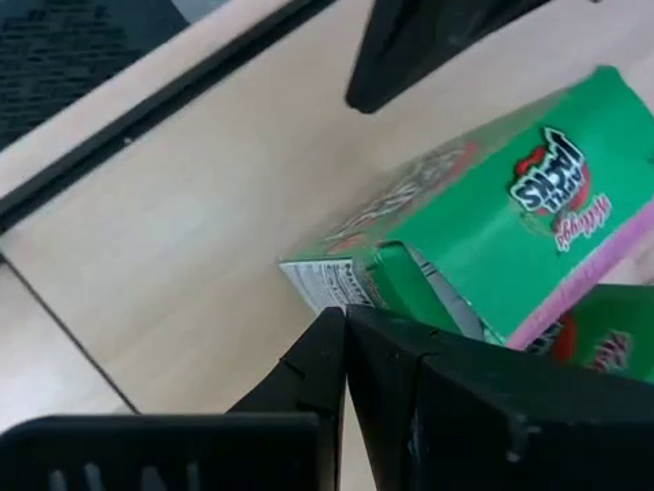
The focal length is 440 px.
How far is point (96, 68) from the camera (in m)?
0.483
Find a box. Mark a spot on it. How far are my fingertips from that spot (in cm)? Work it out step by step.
Where the fingertips would meet: pixel (342, 327), depth ~ 11.0 cm
Box: pixel (511, 213), depth ~ 9.1 cm
Ahead = object depth - fingertip depth = 9.1 - 11.0 = -1.9 cm
Right of the fingertips ~ 3.3 cm
Down from the fingertips ~ -2.7 cm
Straight-line distance = sqrt(ahead**2 + right**2 + down**2) = sqrt((-1.9)**2 + 3.3**2 + (-2.7)**2) = 4.7 cm
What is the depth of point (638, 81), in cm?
25.2
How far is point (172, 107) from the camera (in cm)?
22.3
